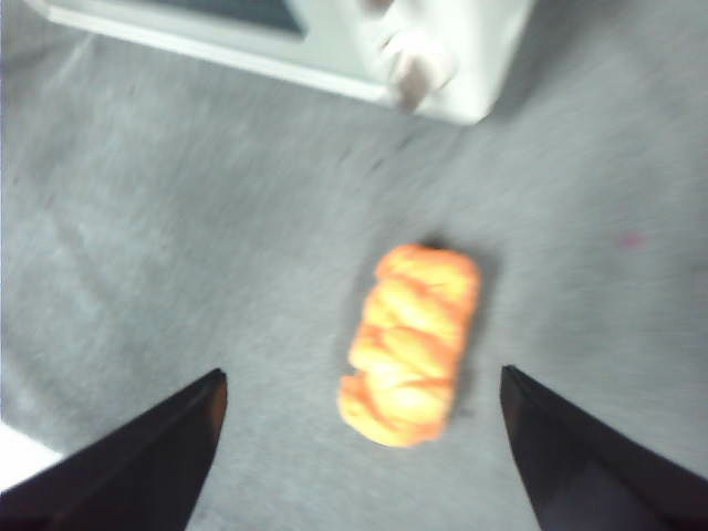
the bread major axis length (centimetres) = 10.8
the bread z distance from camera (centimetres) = 26.2
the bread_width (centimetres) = 5.8
